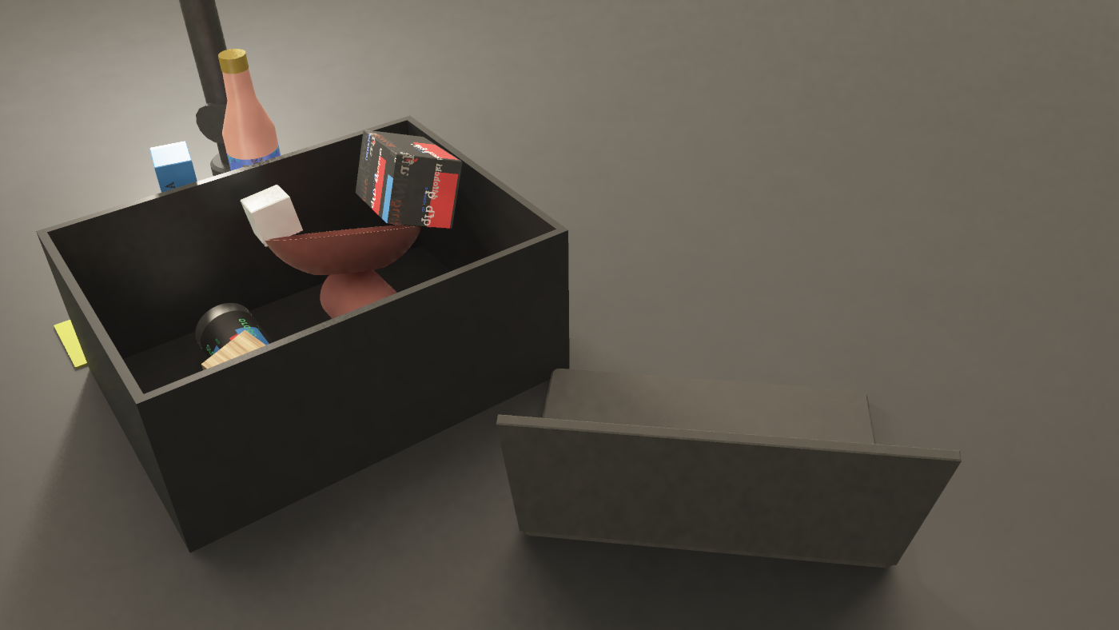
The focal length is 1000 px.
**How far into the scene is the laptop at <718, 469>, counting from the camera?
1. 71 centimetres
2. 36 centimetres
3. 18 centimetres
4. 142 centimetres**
1

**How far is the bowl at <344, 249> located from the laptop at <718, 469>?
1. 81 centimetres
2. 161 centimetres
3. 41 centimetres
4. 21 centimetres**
3

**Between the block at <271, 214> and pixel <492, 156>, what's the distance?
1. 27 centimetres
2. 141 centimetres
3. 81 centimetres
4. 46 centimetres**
4

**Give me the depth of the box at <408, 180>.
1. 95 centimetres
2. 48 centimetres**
1

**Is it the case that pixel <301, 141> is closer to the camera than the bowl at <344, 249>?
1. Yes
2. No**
2

